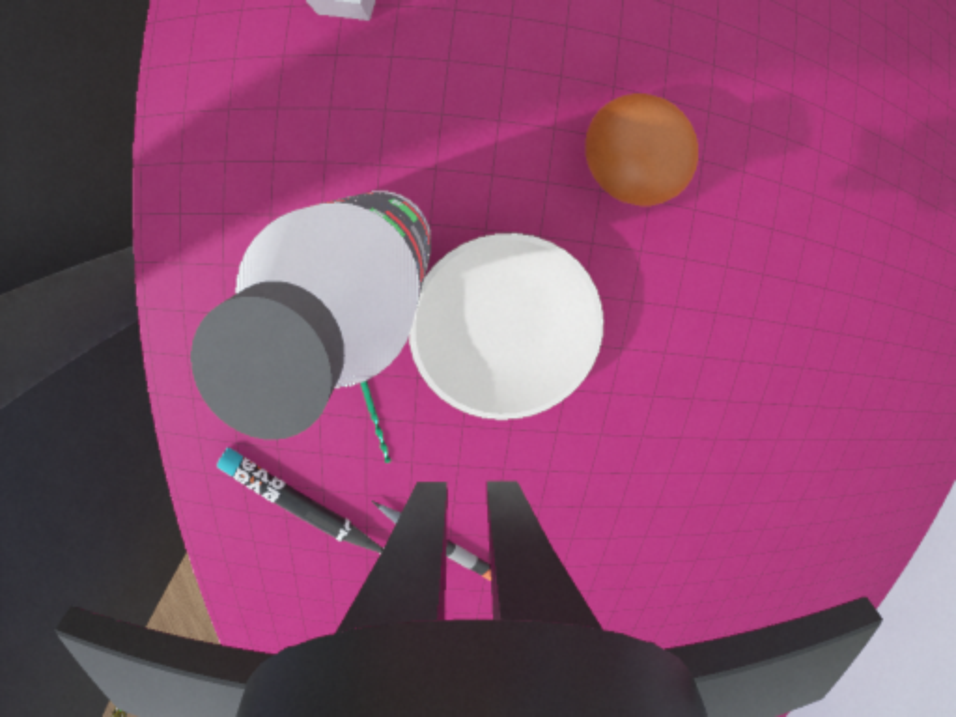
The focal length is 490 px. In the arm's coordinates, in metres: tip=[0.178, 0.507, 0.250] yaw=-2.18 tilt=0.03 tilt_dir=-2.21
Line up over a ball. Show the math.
Ball: at (641, 150)
Where the gripper would land: (456, 293)
Error right in the picture ~ 0.078 m
Error up in the picture ~ 0.075 m
Picture right, in the arm's axes = (cos(yaw), sin(yaw)) = (cos(-2.18), sin(-2.18)) = (-0.572, -0.820)
Picture up, in the arm's axes = (-sin(yaw), cos(yaw)) = (0.820, -0.572)
Move = error right * picture right + error up * picture up = 0.078 * (-0.572, -0.820) + 0.075 * (0.820, -0.572) = (0.017, -0.107) m
Goal = tip + move = (0.178, 0.507) + (0.017, -0.107) = (0.195, 0.400) m
Distance to move = sqrt(0.017**2 + (-0.107)**2) = 0.108 m
Lined up to begin with (within 0.02 m)? 0.108 >= 0.02, so no
